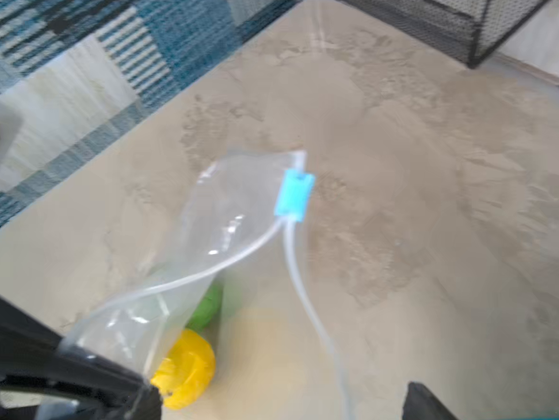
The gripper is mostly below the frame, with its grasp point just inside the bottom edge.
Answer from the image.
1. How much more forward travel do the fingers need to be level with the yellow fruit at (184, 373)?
11.2 cm
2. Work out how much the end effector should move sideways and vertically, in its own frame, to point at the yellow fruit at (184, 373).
left by 7.3 cm, down by 12.1 cm
